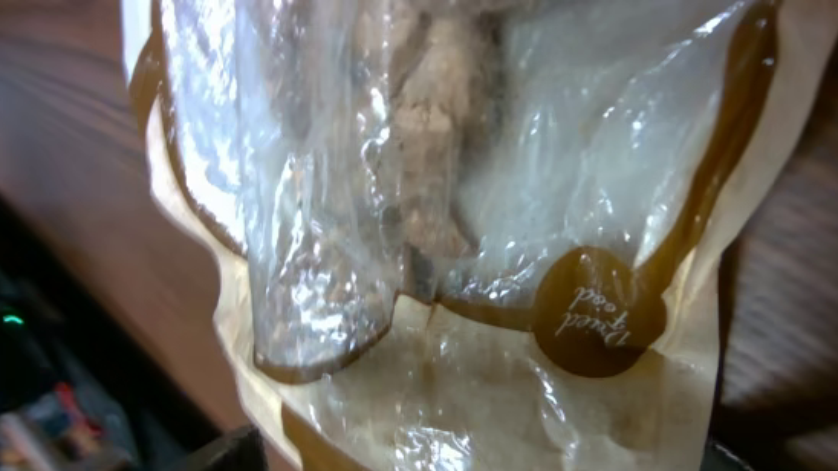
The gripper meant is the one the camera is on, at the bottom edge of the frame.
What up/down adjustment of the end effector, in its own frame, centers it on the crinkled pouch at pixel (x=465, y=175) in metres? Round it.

0.05 up

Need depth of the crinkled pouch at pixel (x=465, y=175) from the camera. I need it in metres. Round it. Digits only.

0.09

